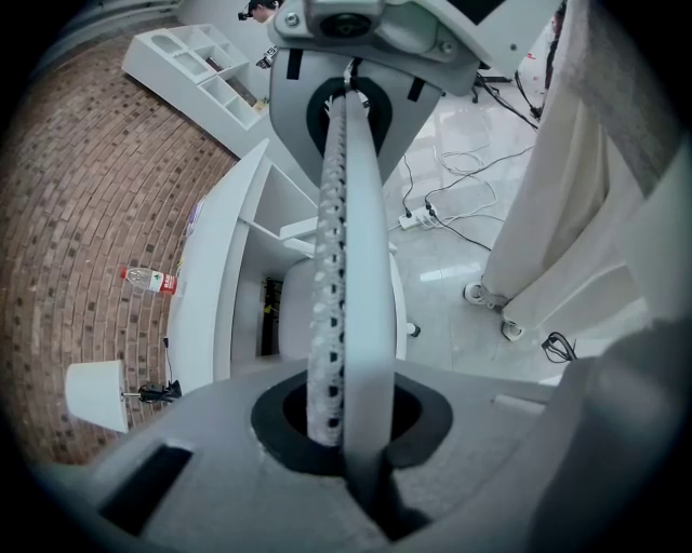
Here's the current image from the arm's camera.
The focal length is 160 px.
What is the Euclidean distance between the point at (223, 299) and the desk at (205, 270)? A rough figure will do. -> 4 inches.
distance from the point at (200, 219) to the point at (465, 269)? A rough figure will do. -> 51 inches.
which one closer to camera, the desk at (205, 270) or the point at (494, 320)? -> The desk at (205, 270).
What is the depth value of the point at (465, 269)? A rough figure will do. -> 28 inches.
In terms of depth, which comes first from the camera: the point at (338, 120) or the point at (476, 293)? -> The point at (338, 120).
